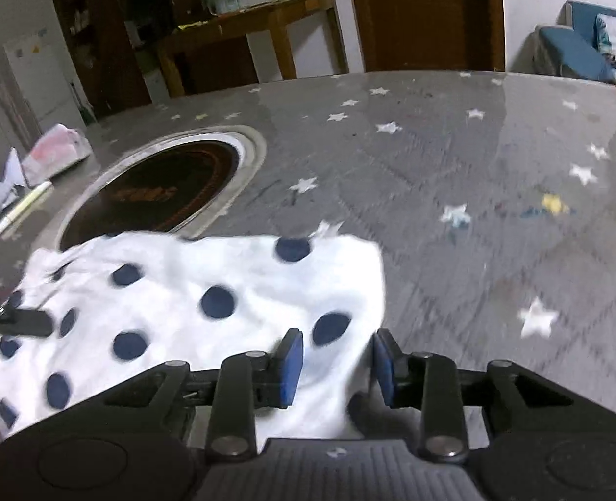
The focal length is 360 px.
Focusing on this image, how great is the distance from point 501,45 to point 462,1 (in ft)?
1.262

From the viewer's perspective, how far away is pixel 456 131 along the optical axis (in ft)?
1.089

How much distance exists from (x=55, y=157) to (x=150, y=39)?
344.8 cm

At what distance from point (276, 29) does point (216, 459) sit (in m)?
1.649

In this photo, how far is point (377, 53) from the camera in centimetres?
207.5

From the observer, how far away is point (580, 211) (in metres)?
0.210

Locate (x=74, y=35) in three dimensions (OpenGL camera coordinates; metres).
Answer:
(-2.536, 2.248, -2.766)

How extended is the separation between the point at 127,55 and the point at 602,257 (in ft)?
13.161

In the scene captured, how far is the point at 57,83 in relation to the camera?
262.9 cm

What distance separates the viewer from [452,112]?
36.8 cm

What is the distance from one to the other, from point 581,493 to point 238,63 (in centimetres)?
278.4

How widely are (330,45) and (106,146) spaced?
190.1 cm

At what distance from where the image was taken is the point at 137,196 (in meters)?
0.386

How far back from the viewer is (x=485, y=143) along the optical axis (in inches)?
12.00

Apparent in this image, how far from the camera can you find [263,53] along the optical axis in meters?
2.248

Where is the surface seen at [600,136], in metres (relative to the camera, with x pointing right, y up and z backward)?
(0.307, 0.123, -0.279)

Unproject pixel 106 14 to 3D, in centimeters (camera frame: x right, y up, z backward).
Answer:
(-203.1, 227.7, -260.4)

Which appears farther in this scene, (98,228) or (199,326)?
(98,228)

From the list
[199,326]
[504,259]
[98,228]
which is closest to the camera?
[199,326]

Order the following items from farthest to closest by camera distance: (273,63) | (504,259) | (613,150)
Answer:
(273,63)
(613,150)
(504,259)

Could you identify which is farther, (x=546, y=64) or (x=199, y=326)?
(x=546, y=64)

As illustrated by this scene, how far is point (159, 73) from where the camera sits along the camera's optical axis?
330.4 cm
